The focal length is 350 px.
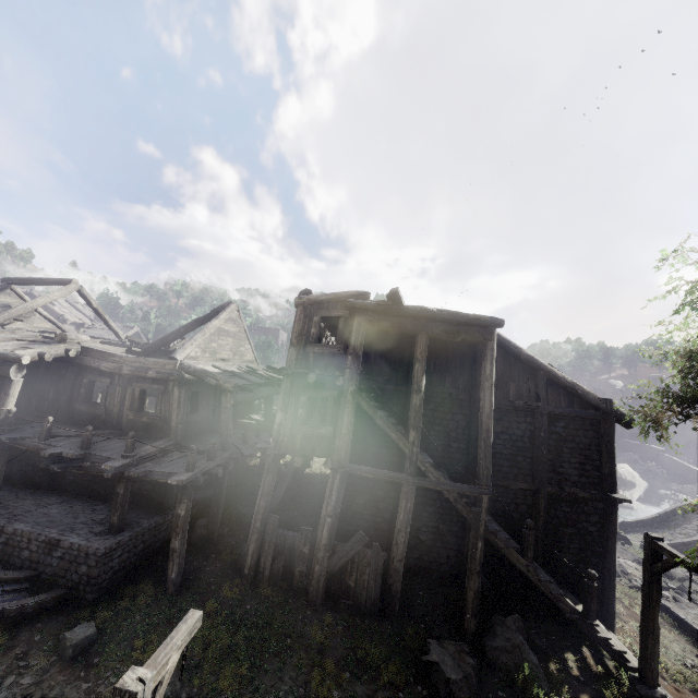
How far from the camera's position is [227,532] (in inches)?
527

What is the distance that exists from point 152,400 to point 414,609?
114 ft

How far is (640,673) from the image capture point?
8.81m

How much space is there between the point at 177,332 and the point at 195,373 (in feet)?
14.7

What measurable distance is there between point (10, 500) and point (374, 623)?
43.3 feet

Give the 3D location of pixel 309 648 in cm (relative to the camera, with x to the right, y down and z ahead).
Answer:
(-107, 808, 941)

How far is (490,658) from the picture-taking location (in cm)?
988

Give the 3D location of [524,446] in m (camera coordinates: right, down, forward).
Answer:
(6.61, 3.69, 13.18)

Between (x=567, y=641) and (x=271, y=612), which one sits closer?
(x=271, y=612)

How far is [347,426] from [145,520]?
25.6 feet

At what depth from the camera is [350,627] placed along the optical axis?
402 inches

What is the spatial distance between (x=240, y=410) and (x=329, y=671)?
13.3 m

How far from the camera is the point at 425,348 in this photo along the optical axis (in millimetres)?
11797

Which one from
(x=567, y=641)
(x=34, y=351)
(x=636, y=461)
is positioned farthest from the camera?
(x=636, y=461)

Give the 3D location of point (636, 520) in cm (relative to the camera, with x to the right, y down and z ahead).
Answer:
(2277, 1361, 2766)

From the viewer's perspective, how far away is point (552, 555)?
1255 cm

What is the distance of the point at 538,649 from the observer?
415 inches

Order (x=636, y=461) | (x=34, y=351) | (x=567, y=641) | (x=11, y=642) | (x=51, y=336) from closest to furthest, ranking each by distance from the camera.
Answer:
(x=11, y=642) → (x=567, y=641) → (x=34, y=351) → (x=51, y=336) → (x=636, y=461)

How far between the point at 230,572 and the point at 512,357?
12.7 metres

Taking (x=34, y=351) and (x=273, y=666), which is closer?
(x=273, y=666)

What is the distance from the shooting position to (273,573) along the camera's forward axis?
1138cm

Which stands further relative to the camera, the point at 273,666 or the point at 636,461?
the point at 636,461

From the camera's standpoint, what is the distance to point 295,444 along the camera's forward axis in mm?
11805
